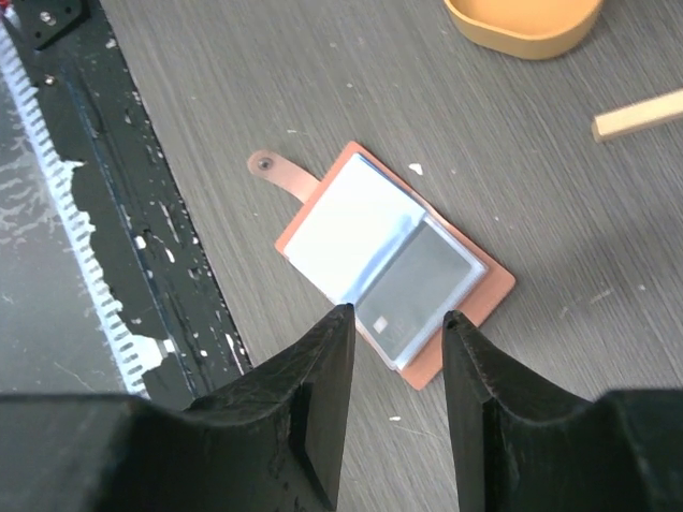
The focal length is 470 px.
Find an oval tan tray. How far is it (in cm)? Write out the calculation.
Pixel: (533, 29)
Edge pixels: (460, 30), (589, 30)
Size in the image = 589 - 460 = 129 px
True size: about 8.0 cm
Distance from the camera = focal length * true size / size in the image = 470 * 8.0 / 129 = 29.1 cm
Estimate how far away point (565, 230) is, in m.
0.308
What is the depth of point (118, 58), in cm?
40.6
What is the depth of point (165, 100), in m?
0.394
